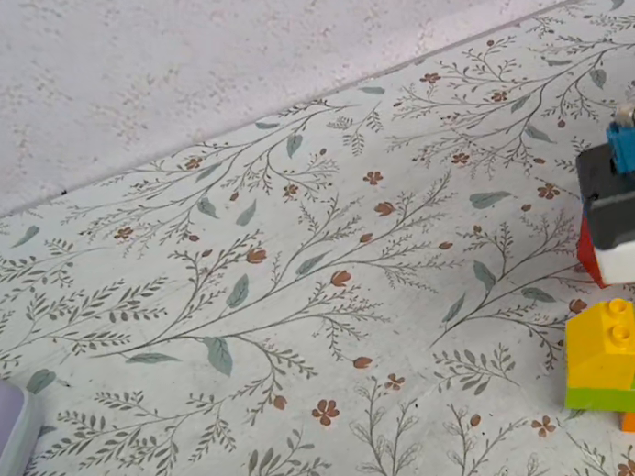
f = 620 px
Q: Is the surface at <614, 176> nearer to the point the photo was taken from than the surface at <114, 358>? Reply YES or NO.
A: YES.
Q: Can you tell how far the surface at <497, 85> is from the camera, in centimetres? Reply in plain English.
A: The surface at <497, 85> sits about 56.1 centimeters away.
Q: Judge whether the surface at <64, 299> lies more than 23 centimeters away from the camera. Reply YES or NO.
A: YES.
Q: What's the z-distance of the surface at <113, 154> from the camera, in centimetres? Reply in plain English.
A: The surface at <113, 154> sits about 62.2 centimeters away.
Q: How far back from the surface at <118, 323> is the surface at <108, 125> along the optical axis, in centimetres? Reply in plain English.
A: The gap is 14.7 centimeters.
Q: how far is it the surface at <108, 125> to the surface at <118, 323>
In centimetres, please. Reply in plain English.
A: It's about 21.7 centimeters.
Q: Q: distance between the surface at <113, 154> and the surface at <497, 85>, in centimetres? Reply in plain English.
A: Estimated: 36.2 centimeters.
